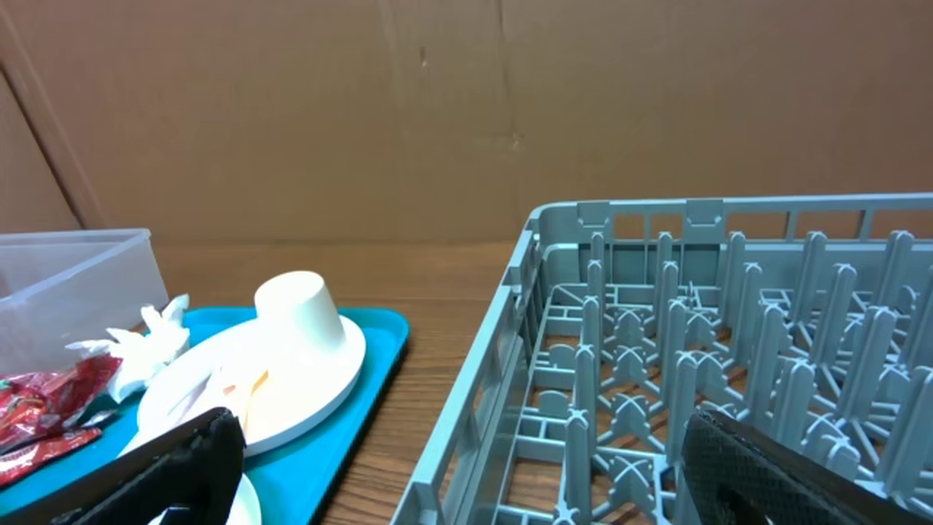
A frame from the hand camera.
### How much lateral travel brings the tool tip in line with the red wrapper at x=47, y=398? In metres, please.
0.334 m to the left

### how far do I still have to push forward to be even with the red wrapper at x=47, y=398
In metres, please.
approximately 0.221 m

